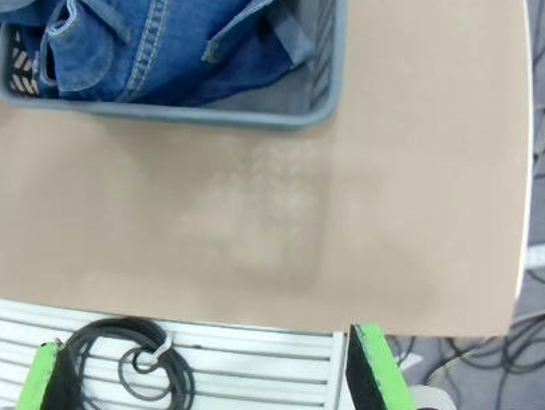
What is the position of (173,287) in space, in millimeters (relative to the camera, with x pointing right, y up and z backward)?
(-85, -71, -409)

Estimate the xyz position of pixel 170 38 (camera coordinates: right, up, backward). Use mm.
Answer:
(-65, 110, -302)

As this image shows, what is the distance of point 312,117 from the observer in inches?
10.87

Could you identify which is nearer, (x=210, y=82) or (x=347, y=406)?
(x=210, y=82)

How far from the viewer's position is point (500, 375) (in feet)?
4.26

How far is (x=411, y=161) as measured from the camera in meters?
0.40

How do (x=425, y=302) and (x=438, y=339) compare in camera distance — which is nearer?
(x=425, y=302)

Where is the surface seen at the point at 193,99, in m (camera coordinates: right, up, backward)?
(-0.064, 0.086, -0.389)

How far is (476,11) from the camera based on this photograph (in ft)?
1.28

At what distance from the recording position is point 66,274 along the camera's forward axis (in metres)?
0.41

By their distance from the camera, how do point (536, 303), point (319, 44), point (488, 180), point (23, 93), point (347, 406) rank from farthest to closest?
point (536, 303) → point (347, 406) → point (488, 180) → point (319, 44) → point (23, 93)

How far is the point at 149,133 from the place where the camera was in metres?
0.40

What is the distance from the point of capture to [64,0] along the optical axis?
0.27 meters

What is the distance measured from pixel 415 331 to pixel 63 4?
1.222ft

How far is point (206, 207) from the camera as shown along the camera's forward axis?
40.5 cm

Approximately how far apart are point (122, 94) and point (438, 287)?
29.8 cm

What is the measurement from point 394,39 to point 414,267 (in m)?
0.19

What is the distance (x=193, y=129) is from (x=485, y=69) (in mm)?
261

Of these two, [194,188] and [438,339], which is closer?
[194,188]

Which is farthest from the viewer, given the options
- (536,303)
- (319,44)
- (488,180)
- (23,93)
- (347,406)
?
(536,303)

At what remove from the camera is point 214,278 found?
408 mm

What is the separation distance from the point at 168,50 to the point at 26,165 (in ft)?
0.66

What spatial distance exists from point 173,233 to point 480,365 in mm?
1219
